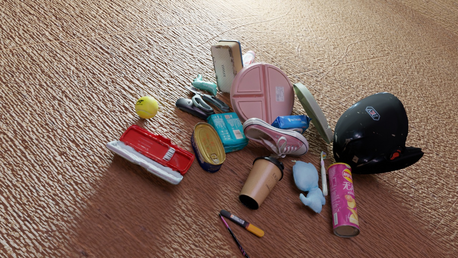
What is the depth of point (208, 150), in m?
0.909
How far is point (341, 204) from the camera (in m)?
0.917
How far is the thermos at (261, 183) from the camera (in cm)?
89.2
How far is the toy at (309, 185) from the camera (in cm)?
96.1
